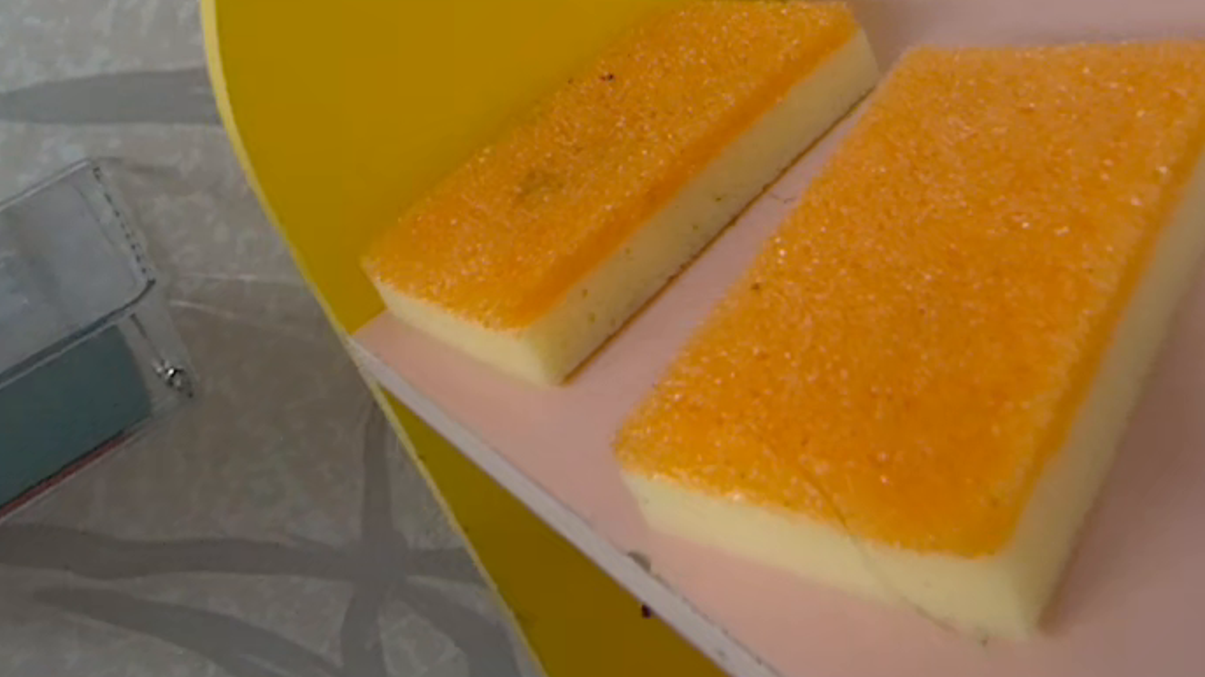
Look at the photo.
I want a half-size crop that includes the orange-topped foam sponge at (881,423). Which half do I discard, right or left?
left
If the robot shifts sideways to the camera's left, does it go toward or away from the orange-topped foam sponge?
away from
